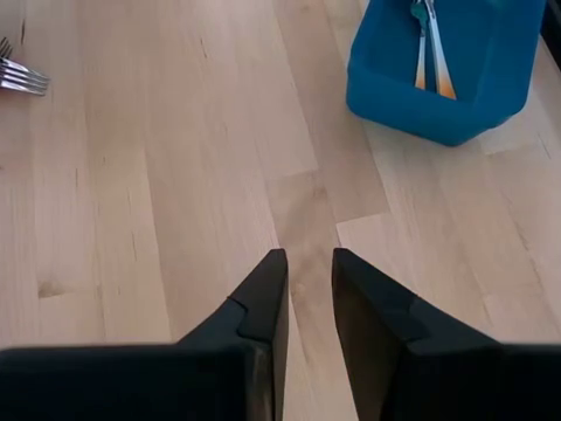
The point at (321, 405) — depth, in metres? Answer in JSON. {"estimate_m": 0.264}
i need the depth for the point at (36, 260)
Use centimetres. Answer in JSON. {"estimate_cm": 28.6}
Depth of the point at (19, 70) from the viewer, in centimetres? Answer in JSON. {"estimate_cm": 32.5}
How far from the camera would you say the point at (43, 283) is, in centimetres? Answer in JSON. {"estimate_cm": 28.1}
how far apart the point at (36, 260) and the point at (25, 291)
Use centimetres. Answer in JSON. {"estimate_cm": 2.4}
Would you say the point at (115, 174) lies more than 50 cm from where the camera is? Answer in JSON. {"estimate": false}
